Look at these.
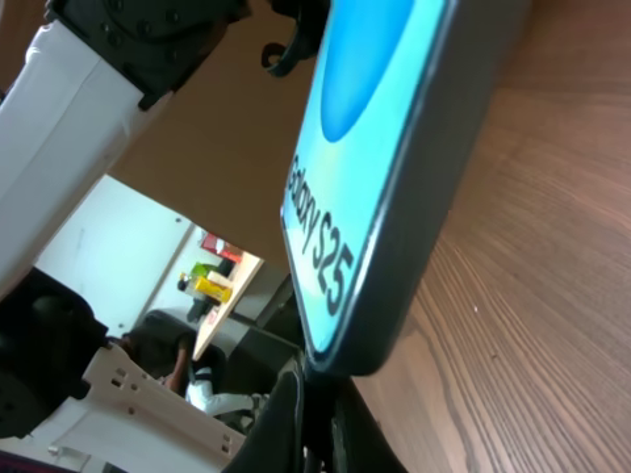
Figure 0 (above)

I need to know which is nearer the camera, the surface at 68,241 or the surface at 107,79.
surface at 107,79
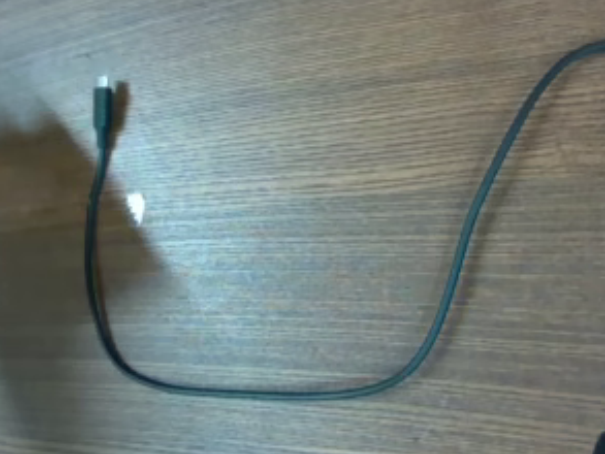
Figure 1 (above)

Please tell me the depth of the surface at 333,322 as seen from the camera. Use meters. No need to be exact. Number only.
0.3
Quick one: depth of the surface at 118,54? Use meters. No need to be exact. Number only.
0.4
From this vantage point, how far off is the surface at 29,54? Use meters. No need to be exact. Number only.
0.4
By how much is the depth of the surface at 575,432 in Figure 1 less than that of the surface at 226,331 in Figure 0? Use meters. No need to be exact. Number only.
2.7
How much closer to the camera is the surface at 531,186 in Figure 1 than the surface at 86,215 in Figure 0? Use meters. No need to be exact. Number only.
2.2
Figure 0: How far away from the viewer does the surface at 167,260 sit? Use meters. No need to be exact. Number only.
2.7
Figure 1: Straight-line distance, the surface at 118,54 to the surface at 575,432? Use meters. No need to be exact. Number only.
0.3
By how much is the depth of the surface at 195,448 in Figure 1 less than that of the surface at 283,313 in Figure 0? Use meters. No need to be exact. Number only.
2.6
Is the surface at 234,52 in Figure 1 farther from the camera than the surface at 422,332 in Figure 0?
no
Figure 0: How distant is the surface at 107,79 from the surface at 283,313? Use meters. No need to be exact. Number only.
2.8
